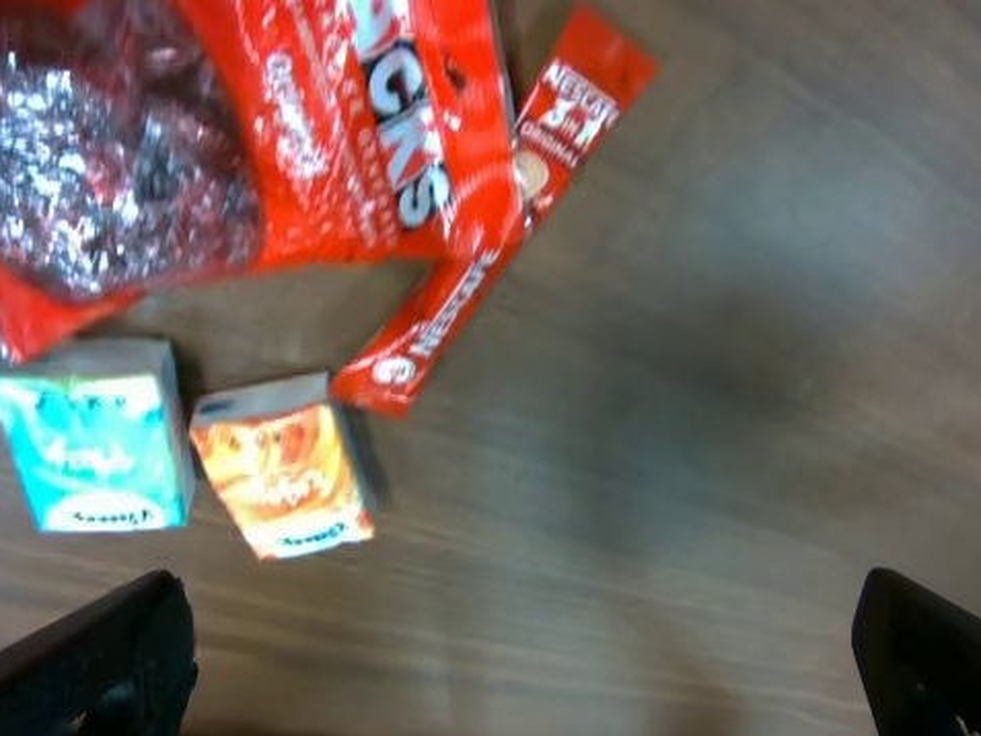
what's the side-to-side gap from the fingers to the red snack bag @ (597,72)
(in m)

0.02 metres right

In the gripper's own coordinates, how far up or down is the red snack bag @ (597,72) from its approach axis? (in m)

0.06 metres up

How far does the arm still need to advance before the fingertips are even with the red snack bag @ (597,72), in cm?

approx. 16 centimetres

